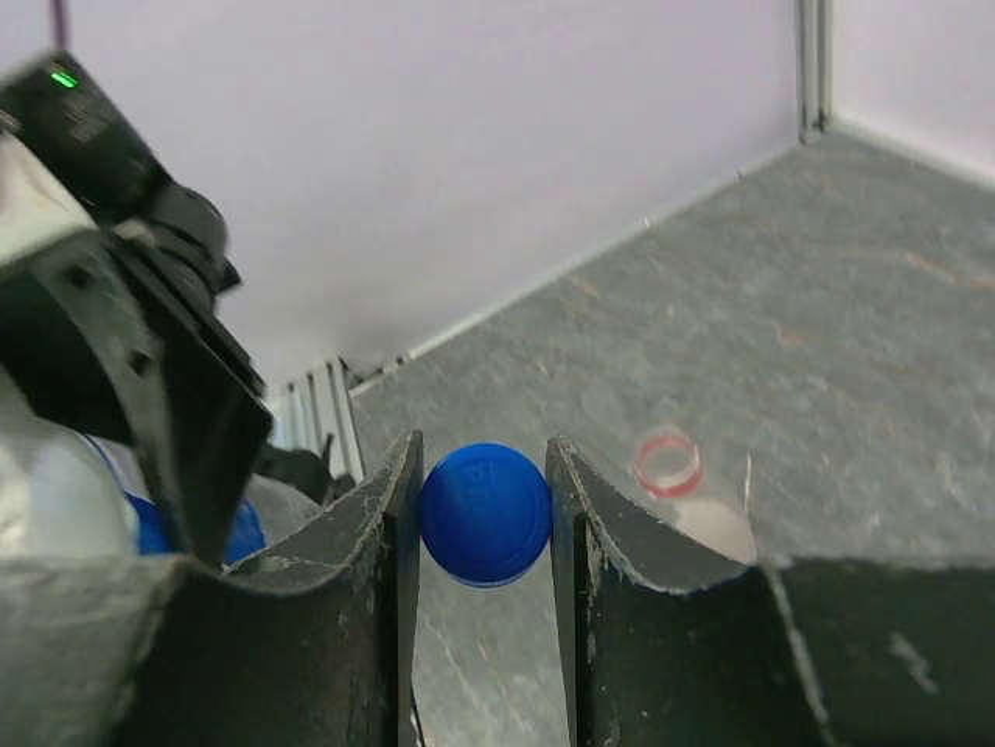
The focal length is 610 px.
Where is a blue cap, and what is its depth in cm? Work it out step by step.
Position in the image: (485, 509)
Edges: (485, 444), (485, 585)
Size in the image = 585 - 444 = 141 px
True size ~ 3.0 cm
Distance from the camera = focal length * true size / size in the image = 610 * 3.0 / 141 = 13.0 cm
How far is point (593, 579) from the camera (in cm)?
8.6
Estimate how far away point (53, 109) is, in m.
0.24
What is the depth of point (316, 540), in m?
0.09
